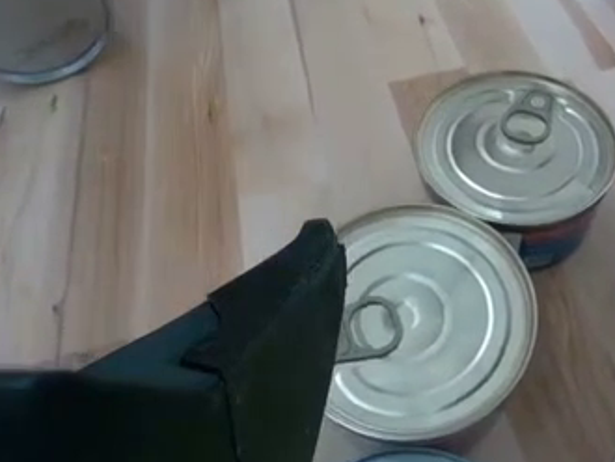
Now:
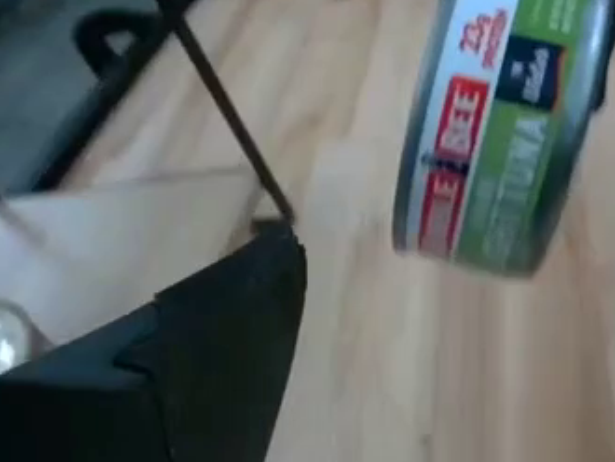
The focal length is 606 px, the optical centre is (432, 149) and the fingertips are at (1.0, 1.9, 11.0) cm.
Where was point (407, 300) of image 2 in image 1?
[37, 179]
